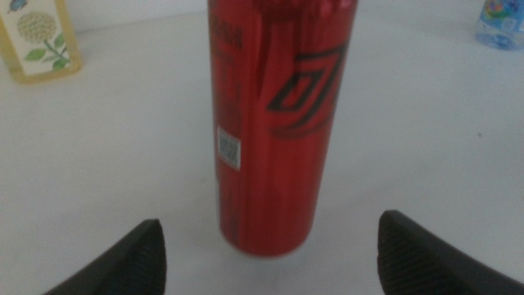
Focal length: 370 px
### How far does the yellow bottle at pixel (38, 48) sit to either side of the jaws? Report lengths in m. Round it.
0.20 to the left

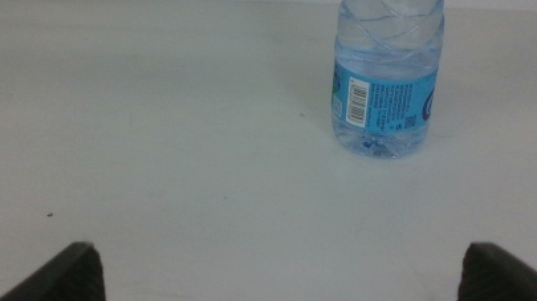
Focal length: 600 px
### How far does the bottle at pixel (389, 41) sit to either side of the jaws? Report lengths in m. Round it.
0.07 to the right

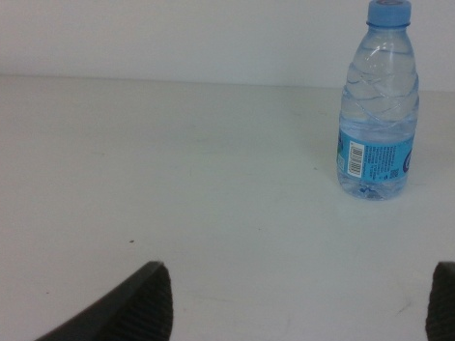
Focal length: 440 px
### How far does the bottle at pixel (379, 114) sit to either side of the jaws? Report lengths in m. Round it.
0.07 to the right

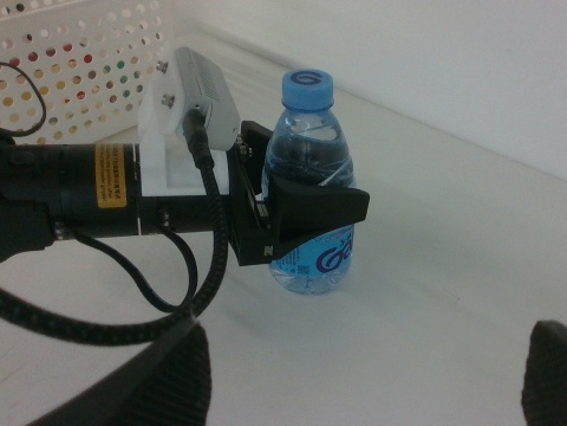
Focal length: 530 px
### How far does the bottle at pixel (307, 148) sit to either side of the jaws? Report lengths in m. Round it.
0.03 to the left

